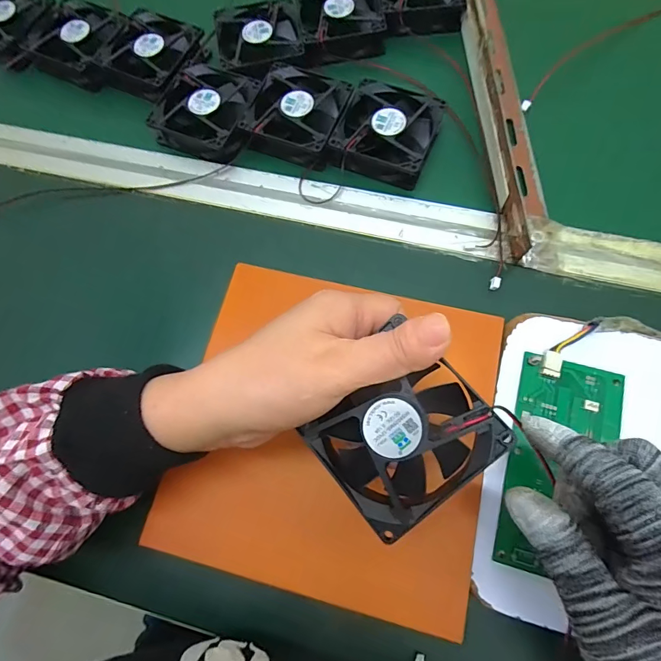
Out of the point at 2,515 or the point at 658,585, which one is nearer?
the point at 658,585

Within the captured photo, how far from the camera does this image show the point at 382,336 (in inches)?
7.13

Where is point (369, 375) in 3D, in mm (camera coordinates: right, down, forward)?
(18, 20, 179)

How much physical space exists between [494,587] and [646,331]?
0.201 m

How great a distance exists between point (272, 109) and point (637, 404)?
1.356ft

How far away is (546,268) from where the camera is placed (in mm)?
315

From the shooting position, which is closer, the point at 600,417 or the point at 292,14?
the point at 600,417

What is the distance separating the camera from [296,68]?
0.363 m

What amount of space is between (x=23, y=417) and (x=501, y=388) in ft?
0.922

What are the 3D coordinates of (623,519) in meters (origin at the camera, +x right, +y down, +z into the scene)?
(0.120, 0.078, 0.164)

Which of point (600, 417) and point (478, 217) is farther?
point (478, 217)

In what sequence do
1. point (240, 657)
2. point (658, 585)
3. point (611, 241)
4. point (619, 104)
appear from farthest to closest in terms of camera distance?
point (619, 104) → point (611, 241) → point (240, 657) → point (658, 585)

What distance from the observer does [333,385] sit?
17.4 cm

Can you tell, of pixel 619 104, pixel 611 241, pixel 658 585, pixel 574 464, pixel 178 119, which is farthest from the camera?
pixel 619 104

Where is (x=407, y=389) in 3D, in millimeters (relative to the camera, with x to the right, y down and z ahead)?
(37, 29, 192)

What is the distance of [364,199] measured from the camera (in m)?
0.342

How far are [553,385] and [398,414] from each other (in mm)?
140

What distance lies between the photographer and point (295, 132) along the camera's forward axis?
0.345m

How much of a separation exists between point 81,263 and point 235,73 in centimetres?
27.7

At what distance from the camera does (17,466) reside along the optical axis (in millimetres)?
185

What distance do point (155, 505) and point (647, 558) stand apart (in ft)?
0.850

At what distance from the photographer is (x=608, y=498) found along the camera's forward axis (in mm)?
170

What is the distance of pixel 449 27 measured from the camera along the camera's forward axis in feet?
1.294
